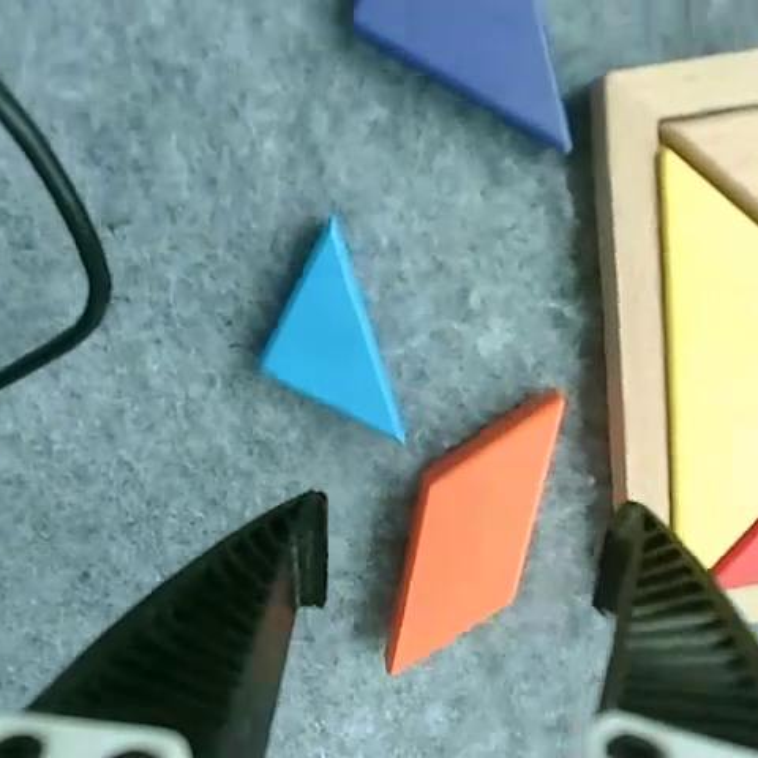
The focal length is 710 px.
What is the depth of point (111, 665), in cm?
8.3
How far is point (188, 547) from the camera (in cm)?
16.3
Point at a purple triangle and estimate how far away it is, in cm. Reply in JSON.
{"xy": [472, 48], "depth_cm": 12.8}
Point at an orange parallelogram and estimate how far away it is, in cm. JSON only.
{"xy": [472, 529], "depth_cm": 15.5}
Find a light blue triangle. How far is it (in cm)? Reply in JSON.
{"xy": [330, 338], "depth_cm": 14.1}
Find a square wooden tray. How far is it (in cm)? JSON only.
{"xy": [626, 285], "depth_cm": 14.1}
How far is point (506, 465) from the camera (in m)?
0.151
